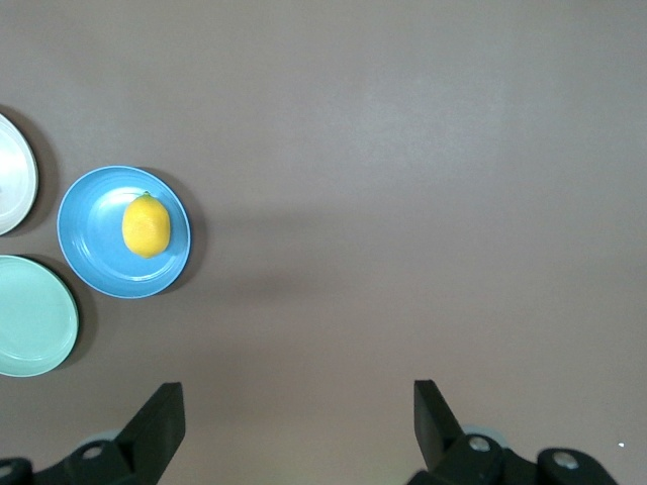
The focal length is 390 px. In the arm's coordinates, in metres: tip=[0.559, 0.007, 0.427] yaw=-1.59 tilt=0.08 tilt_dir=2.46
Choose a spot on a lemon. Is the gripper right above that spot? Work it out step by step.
Lemon: at (147, 221)
Spot straight below the gripper: (330, 232)
Gap right in the image ≈ -0.249 m
Gap up in the image ≈ 0.025 m
Image right, in the arm's axes = (cos(yaw), sin(yaw)) = (cos(-1.59), sin(-1.59)) = (-0.019, -1.000)
Image up, in the arm's axes = (-sin(yaw), cos(yaw)) = (1.000, -0.019)
Move = gap right · image right + gap up · image up = -0.249 · (-0.019, -1.000) + 0.025 · (1.000, -0.019) = (0.030, 0.249) m
Target = tip + move = (0.559, 0.007) + (0.030, 0.249) = (0.589, 0.256) m
Length of the move = √(0.030² + 0.249²) = 0.251 m
Lined up (within 0.02 m)? 0.251 ≥ 0.02, so no
